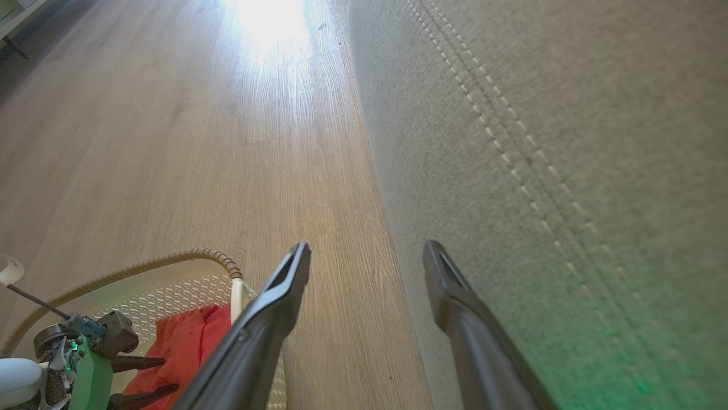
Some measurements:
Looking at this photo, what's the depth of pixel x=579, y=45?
Approximately 8.6 centimetres
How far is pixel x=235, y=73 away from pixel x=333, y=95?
Approximately 35.0 centimetres
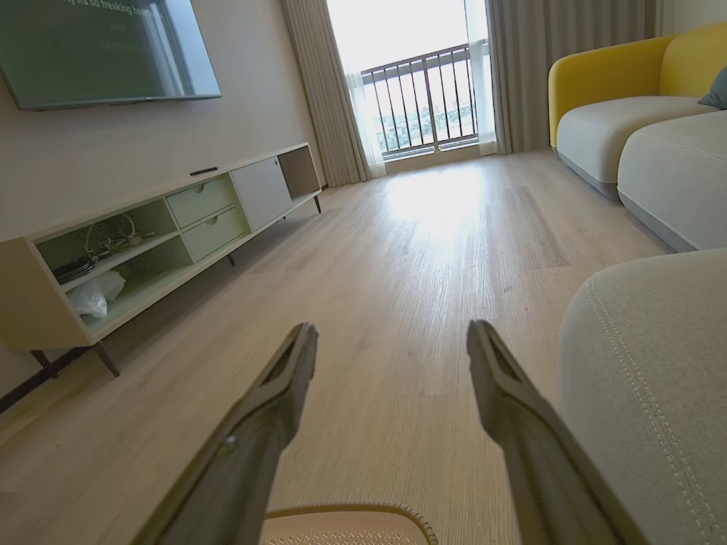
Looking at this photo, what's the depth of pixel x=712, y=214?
Approximately 81.9 centimetres
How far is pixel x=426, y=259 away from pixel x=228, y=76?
Approximately 194.5 centimetres
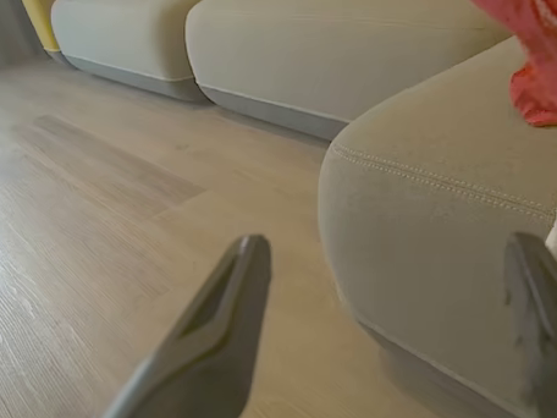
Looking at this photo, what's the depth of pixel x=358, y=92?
Approximately 123.5 centimetres
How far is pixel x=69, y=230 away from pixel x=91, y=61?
Approximately 124.3 centimetres
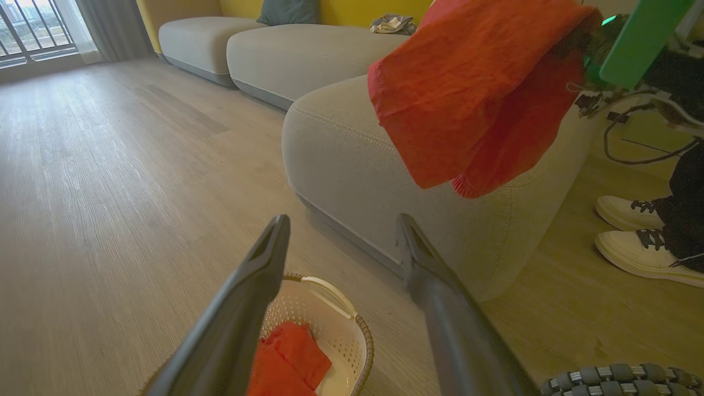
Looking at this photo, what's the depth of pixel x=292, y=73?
Approximately 119.4 centimetres
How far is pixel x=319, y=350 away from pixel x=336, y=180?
Approximately 31.8 centimetres
